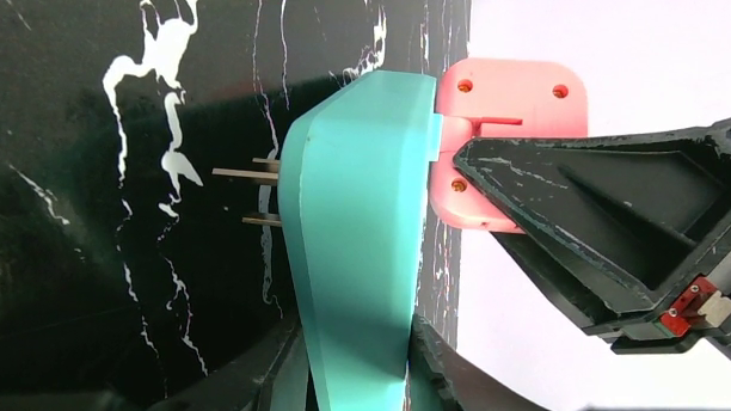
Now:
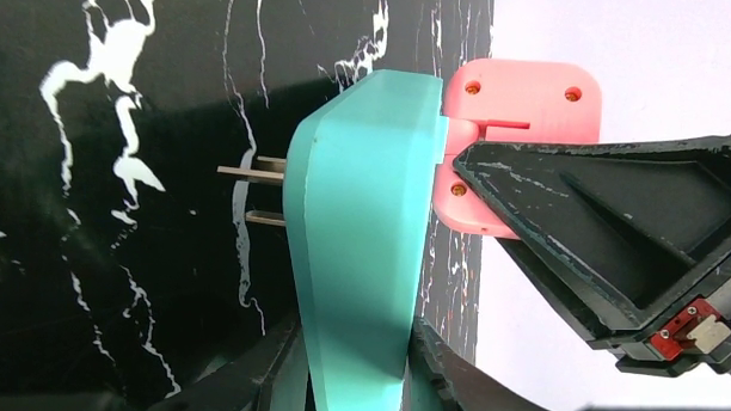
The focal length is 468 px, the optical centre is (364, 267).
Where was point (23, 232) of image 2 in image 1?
[84, 221]
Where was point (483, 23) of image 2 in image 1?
[461, 38]
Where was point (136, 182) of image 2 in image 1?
[179, 176]
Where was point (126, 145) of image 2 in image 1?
[171, 139]
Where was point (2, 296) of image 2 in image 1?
[66, 284]
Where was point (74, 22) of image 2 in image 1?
[132, 18]
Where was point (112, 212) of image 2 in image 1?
[159, 204]
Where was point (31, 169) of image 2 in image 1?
[93, 158]
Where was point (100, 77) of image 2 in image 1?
[152, 72]
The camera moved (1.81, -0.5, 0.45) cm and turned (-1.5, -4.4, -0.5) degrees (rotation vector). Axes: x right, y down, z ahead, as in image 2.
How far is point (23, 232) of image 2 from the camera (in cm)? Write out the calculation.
Same point in image 1: (84, 221)
Lens distortion: small
Without the rotation = (84, 221) rotated by (1.5, 4.4, 0.5) degrees = (130, 209)
Shift in x = 130 - 23 = 107 px
Pixels from centre = 130 - 364 = -234 px
Depth = (focal length * move right - pixels from centre * move ahead) / shift = (468 * 1.81 - (-234) * 0.45) / 107 = (847.08 - (-105.3)) / 107 = 952.38 / 107 = 8.9 cm
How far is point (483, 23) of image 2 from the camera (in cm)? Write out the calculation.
Same point in image 1: (461, 38)
Lens distortion: small
Without the rotation = (461, 38) rotated by (1.5, 4.4, 0.5) degrees = (503, 19)
Shift in x = 503 - 483 = 20 px
Pixels from centre = 503 - 364 = 139 px
Depth = (focal length * move right - pixels from centre * move ahead) / shift = (468 * 1.81 - 139 * 0.45) / 20 = (847.08 - 62.55) / 20 = 784.53 / 20 = 39.2 cm
